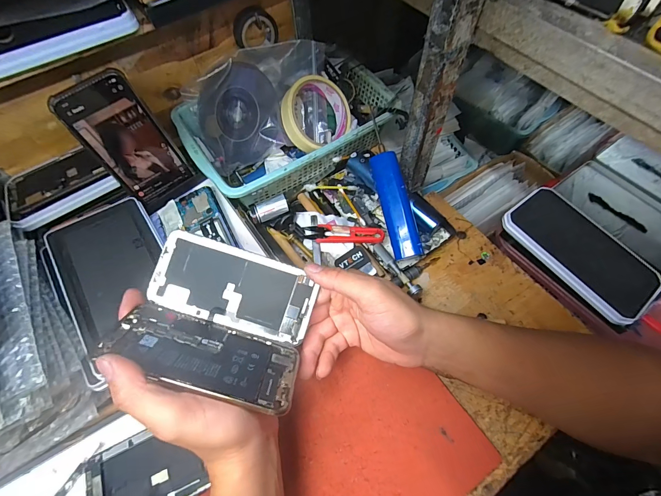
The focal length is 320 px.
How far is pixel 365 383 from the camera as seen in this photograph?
33.7 centimetres

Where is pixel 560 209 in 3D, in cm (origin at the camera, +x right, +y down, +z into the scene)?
(29.5, -4.9, 41.3)

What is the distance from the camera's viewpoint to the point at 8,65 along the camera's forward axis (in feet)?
0.876

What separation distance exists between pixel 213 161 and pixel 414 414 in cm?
39.8

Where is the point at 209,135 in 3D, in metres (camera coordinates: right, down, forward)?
(-0.168, -0.156, 0.447)

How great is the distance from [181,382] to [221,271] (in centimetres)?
9.7

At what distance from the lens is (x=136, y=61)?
380 mm

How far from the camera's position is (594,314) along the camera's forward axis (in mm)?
377

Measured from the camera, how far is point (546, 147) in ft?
1.889

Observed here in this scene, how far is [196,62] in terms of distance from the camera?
41.9 cm

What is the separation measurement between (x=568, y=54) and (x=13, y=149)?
56.0 centimetres

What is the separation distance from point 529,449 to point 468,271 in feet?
0.608

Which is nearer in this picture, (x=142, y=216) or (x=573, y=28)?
(x=573, y=28)

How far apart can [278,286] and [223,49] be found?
33.8cm

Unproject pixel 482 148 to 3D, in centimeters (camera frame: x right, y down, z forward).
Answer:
(30.0, -19.6, 63.7)

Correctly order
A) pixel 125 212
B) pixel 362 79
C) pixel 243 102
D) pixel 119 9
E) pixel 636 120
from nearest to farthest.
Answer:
pixel 636 120 < pixel 119 9 < pixel 125 212 < pixel 243 102 < pixel 362 79

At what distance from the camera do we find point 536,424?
0.312 m

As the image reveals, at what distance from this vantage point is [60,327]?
30.9 centimetres

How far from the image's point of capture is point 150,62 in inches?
15.32

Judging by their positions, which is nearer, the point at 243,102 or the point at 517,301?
the point at 517,301

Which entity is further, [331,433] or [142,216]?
[142,216]

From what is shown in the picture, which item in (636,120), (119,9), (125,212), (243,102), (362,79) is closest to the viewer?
(636,120)

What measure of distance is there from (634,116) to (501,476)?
1.027 feet
